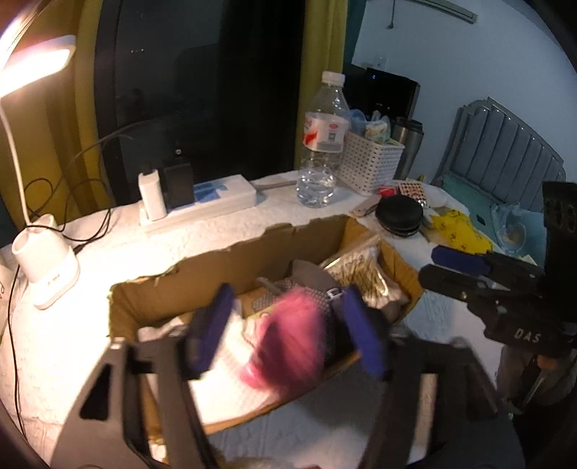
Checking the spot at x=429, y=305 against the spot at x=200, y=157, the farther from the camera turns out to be the spot at x=200, y=157.
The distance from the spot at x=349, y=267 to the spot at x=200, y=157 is 0.749 m.
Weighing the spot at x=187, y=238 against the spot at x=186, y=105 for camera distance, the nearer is the spot at x=187, y=238.
